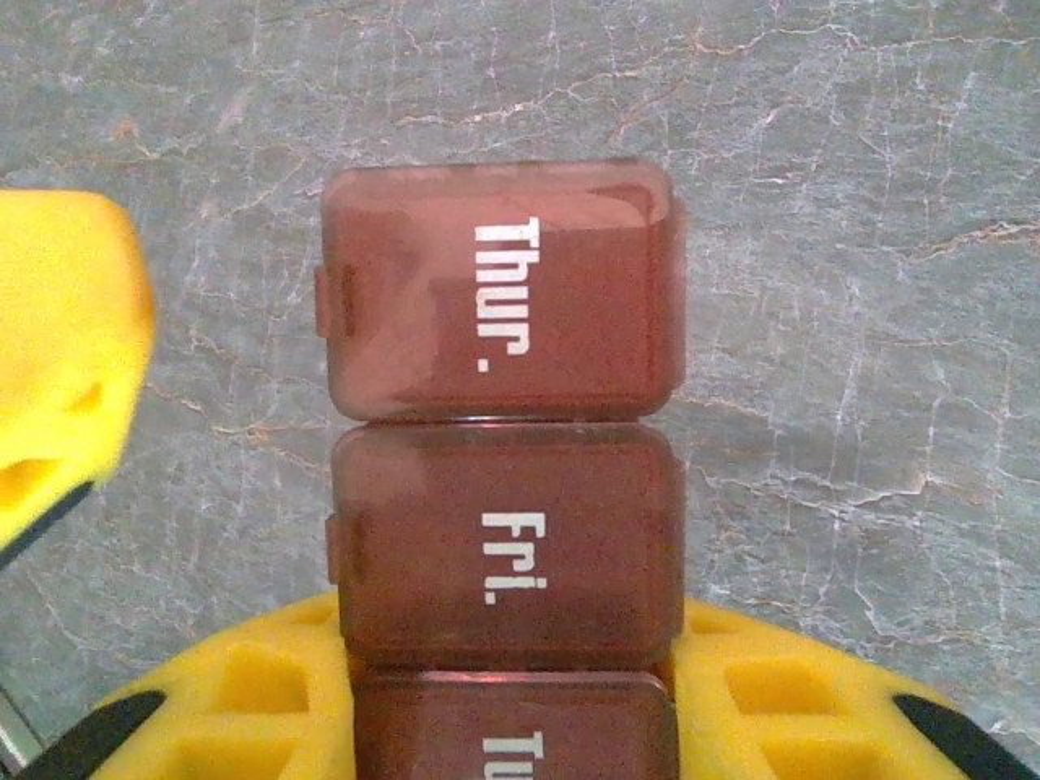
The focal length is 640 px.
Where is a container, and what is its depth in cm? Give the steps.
Position in the image: (496, 407)
Opposite edges: (317, 292), (684, 289)
Span in the image = √((684 − 317)² + (292 − 289)²) = 367 px
Real span ≈ 4.0 cm
Distance = focal length × real span ÷ span in the image = 640 × 4.0 ÷ 367 = 7.0 cm
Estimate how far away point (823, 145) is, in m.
0.179
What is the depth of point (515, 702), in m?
0.071
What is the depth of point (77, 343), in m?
0.063
